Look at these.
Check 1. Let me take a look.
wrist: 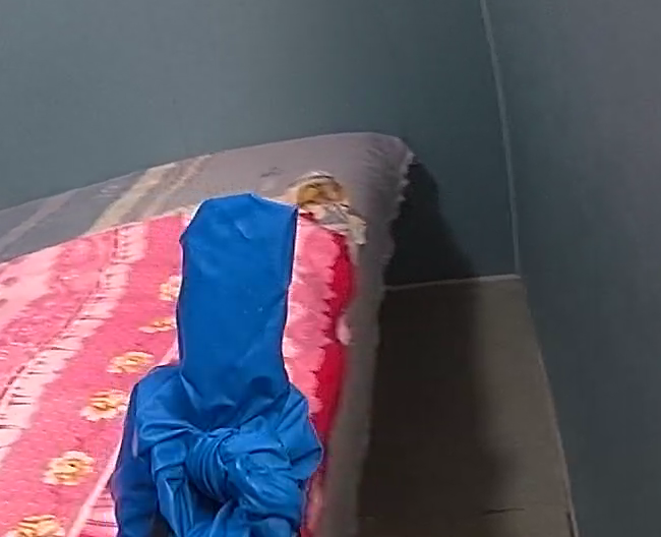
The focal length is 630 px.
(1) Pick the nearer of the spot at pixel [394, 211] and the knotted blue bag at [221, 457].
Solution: The spot at pixel [394, 211] and the knotted blue bag at [221, 457] differ in depth, and the closer of them is the knotted blue bag at [221, 457].
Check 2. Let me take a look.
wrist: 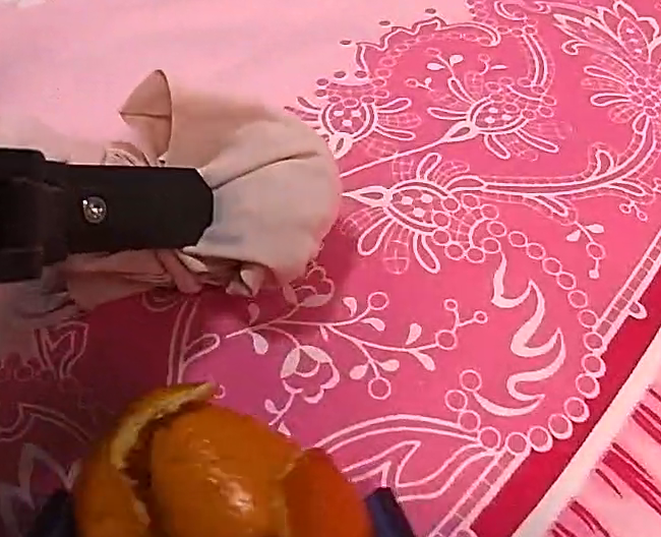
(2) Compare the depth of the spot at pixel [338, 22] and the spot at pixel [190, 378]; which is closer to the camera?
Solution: Between the spot at pixel [338, 22] and the spot at pixel [190, 378], the one closer to the camera is the spot at pixel [190, 378].
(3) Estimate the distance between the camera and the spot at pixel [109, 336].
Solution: The camera sees the spot at pixel [109, 336] at a depth of 0.15 metres.
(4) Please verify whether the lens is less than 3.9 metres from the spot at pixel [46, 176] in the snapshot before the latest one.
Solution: Yes.
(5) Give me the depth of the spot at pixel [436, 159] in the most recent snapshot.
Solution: The distance from the camera to the spot at pixel [436, 159] in the most recent snapshot comes out to 0.18 metres.
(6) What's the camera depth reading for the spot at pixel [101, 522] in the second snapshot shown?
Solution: The distance from the camera to the spot at pixel [101, 522] in the second snapshot shown is 0.09 metres.
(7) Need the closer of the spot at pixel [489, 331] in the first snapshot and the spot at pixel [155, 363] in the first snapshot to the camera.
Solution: Looking at the spot at pixel [489, 331] in the first snapshot and the spot at pixel [155, 363] in the first snapshot, the camera sits closer to the spot at pixel [155, 363] in the first snapshot.
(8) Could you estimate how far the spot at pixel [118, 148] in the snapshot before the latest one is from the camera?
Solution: The camera is separated from the spot at pixel [118, 148] in the snapshot before the latest one by 1.76 metres.
